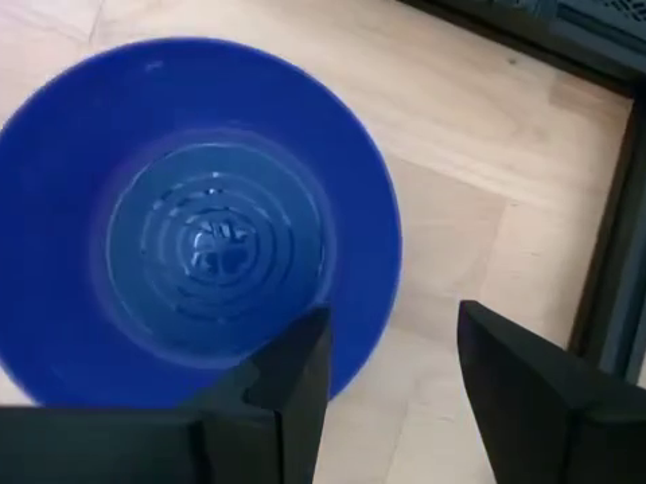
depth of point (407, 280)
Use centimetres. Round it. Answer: 18 centimetres
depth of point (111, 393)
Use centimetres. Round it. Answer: 14 centimetres
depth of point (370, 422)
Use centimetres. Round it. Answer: 18 centimetres
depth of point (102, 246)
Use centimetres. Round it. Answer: 15 centimetres
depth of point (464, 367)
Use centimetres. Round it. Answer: 10 centimetres
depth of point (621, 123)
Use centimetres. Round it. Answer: 19 centimetres
